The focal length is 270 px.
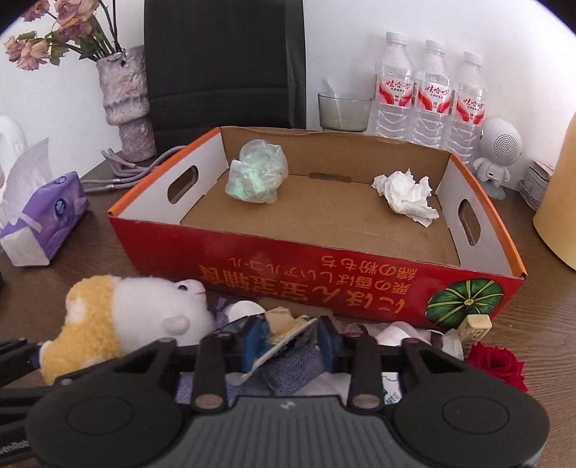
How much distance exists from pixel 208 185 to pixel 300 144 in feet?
0.44

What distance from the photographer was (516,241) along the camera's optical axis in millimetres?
266

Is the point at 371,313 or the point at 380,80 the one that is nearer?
the point at 371,313

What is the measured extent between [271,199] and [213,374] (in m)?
0.26

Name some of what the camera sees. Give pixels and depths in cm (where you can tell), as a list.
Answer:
- white tissue wad [405, 196]: 27.9 cm
- red cardboard box [317, 263]: 16.2 cm
- crumpled green plastic bag [257, 173]: 27.9 cm
- plush toy [126, 317]: 14.1 cm
- small wooden block [475, 326]: 15.1 cm
- crumpled snack wrapper [281, 333]

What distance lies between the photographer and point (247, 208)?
306mm

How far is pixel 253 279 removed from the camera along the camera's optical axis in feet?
0.62

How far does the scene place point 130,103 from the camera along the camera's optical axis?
0.36m

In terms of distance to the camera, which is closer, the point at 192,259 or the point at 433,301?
the point at 433,301

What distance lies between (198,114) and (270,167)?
191 millimetres

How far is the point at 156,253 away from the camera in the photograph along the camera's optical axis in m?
0.20

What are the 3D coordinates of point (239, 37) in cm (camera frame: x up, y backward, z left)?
(29.9, -26.5, 6.7)

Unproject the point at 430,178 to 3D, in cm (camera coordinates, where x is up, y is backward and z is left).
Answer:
(10.9, -31.3, -19.1)

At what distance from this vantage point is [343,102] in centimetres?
33.3

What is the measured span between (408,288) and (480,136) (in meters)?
0.36

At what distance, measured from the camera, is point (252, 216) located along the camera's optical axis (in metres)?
0.29

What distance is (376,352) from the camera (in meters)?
0.08
